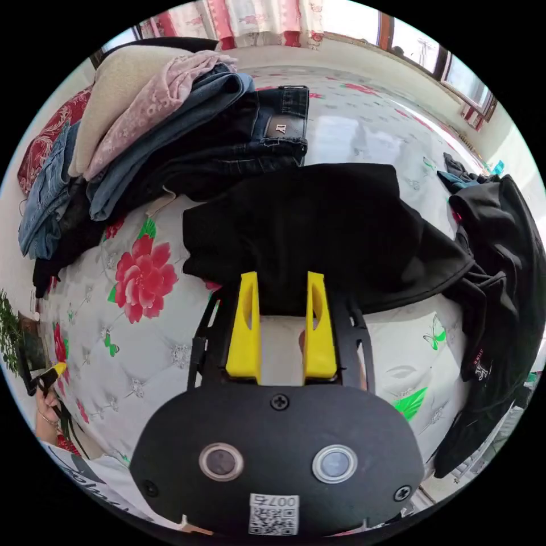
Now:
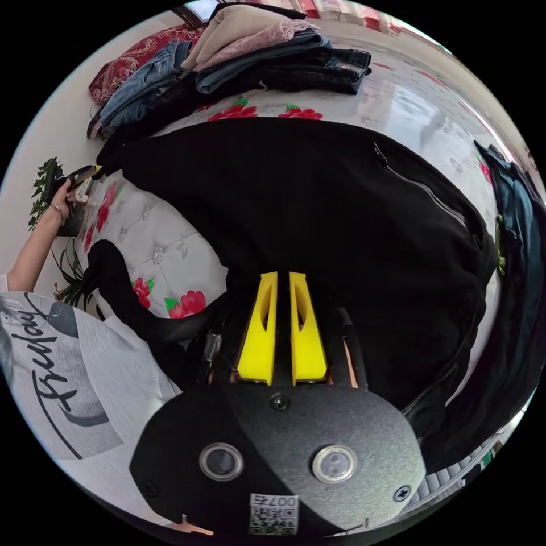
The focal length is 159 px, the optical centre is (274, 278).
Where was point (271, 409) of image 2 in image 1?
on the gripper
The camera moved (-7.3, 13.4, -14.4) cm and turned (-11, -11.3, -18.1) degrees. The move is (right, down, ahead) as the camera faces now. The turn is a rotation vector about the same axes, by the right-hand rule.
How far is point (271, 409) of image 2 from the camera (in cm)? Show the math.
Match in image 1: it moves with the camera, so can't triangulate
Depth by eye ~ 4.2 cm
